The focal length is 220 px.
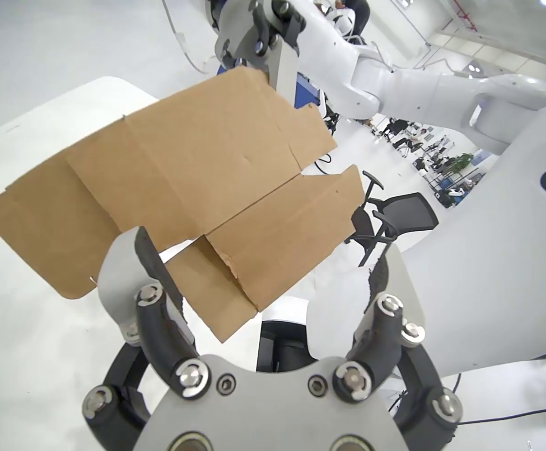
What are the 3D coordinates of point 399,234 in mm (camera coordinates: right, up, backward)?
(812, -54, -1380)

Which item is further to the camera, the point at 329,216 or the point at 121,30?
the point at 121,30

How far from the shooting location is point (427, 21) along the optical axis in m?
5.07

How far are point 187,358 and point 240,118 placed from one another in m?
0.14

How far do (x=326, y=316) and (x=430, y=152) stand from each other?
6.59 m

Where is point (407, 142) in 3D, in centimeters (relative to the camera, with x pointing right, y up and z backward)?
(350.5, 215.7, -562.2)

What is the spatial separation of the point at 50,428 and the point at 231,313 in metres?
0.27

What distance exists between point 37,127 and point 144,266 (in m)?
0.56

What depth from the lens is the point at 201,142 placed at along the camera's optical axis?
13.4cm

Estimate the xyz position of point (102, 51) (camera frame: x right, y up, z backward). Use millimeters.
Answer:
(-1493, 1527, -1784)

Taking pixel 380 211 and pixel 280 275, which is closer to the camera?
pixel 280 275

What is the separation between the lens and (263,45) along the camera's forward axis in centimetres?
16.1

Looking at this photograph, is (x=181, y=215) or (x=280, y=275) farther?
(x=280, y=275)

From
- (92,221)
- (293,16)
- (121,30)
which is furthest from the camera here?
(121,30)

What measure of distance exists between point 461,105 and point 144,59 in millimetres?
2776

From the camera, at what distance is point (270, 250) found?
0.16 m

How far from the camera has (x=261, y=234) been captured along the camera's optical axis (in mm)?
156

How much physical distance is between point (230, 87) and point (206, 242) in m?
0.10

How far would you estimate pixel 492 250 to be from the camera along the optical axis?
248 mm

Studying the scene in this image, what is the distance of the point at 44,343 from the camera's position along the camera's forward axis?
0.24 metres

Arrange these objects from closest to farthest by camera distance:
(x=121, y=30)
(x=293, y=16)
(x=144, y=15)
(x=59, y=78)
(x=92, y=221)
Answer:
(x=92, y=221) < (x=293, y=16) < (x=59, y=78) < (x=121, y=30) < (x=144, y=15)

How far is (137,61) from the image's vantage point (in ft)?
6.56

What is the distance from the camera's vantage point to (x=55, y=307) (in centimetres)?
26.5
